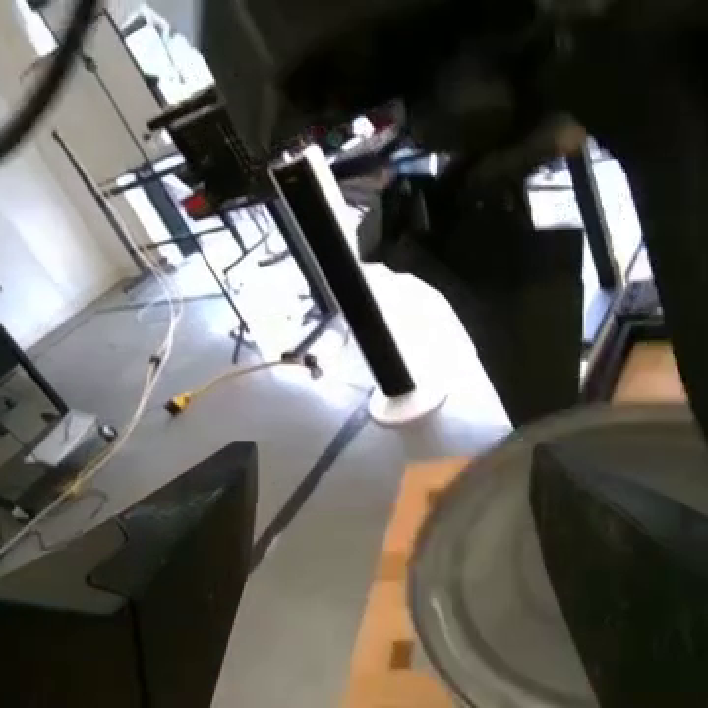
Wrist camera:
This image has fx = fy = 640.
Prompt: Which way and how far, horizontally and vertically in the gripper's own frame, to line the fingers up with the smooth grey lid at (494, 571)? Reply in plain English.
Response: The alignment correction needed for the smooth grey lid at (494, 571) in the end effector's frame is 23 mm to the right and 33 mm down.

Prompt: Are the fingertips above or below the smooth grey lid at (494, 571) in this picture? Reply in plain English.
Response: In the picture, the fingertips are above the smooth grey lid at (494, 571).

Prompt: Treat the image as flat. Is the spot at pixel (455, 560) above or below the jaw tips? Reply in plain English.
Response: The spot at pixel (455, 560) appears below the jaw tips in the image.

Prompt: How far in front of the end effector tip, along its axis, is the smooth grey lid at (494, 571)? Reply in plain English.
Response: Along the gripper's pointing direction, the smooth grey lid at (494, 571) lies ahead of the fingertips by 16 mm.

